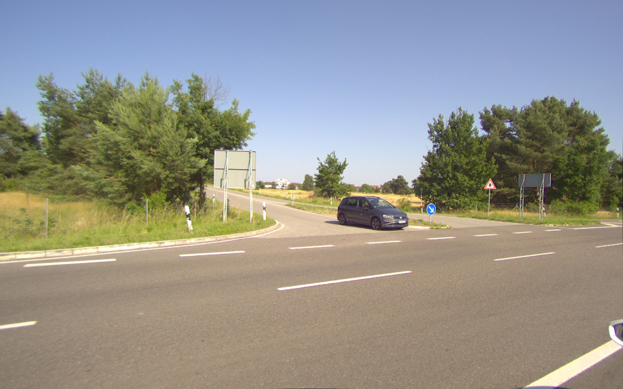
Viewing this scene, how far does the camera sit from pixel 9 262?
6.78 meters

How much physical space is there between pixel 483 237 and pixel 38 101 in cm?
3758

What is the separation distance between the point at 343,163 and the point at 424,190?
12.5 m

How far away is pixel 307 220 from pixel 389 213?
518 cm

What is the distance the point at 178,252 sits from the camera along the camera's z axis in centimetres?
809

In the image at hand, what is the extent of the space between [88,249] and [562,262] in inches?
458

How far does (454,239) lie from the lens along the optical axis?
11.8m

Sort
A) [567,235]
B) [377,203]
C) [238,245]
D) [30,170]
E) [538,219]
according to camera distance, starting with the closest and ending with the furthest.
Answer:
[238,245] < [567,235] < [377,203] < [538,219] < [30,170]

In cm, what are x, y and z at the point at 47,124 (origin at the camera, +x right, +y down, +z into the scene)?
(-2488, -650, 2987)

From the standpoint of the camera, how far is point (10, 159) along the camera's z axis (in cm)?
4635

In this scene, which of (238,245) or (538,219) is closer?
(238,245)

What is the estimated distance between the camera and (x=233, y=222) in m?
13.8

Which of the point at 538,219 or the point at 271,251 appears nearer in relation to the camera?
the point at 271,251

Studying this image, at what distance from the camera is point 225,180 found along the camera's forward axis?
1541cm

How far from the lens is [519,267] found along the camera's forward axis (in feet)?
23.3

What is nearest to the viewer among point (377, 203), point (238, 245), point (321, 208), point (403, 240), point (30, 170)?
point (238, 245)

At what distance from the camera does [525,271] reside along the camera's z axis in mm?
6676

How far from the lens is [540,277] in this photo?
20.3 ft

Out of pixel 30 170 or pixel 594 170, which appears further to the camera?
pixel 30 170

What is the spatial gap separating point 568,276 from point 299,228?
1014 centimetres

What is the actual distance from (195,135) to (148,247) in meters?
9.21

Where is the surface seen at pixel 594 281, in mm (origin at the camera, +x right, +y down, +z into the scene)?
(5283, 1532, 6016)

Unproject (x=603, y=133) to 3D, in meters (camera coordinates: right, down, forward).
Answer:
(40.07, -8.48, 44.25)
